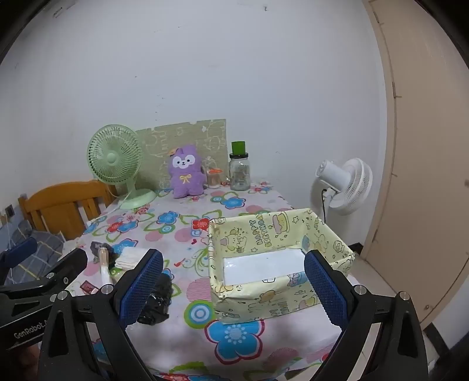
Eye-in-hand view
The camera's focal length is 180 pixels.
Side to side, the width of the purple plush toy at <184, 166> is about 0.127 metres.
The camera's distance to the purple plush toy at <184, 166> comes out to 0.668 metres.
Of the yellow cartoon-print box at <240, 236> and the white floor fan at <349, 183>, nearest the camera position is the yellow cartoon-print box.
